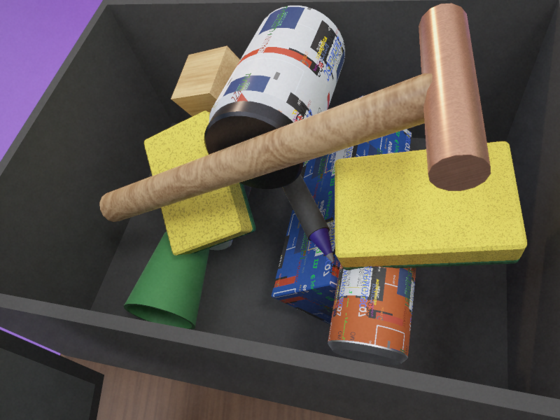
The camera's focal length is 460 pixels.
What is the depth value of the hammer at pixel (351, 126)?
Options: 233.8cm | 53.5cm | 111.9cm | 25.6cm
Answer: 25.6cm
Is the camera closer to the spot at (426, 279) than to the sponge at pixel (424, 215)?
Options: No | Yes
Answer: No
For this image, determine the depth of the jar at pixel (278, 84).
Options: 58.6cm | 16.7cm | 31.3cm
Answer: 31.3cm
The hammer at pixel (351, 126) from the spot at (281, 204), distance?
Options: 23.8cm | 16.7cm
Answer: 23.8cm
